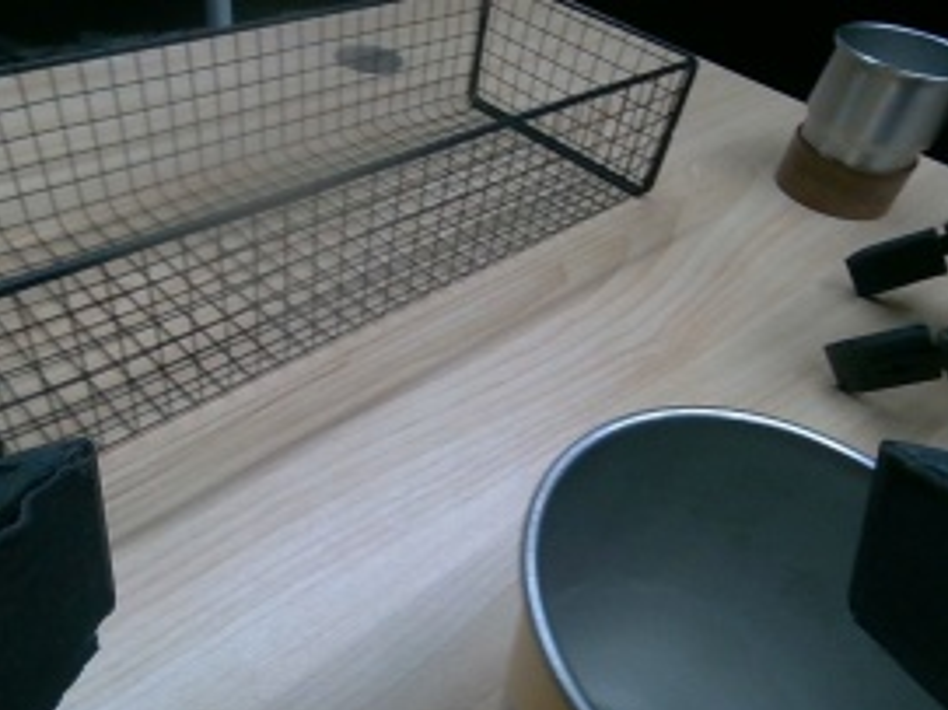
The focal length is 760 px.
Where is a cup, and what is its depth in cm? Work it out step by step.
Position in the image: (869, 82)
Endpoints: (813, 95), (929, 144)
Size in pixels = √((929 − 813)² + (144 − 95)²) = 126 px
True size ≈ 6.6 cm
Depth = focal length × true size / size in pixels = 760 × 6.6 / 126 = 39.8 cm
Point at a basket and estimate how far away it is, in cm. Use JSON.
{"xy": [127, 218], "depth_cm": 37.2}
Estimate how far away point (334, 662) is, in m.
0.223
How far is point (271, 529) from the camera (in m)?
0.253
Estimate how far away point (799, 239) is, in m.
0.424
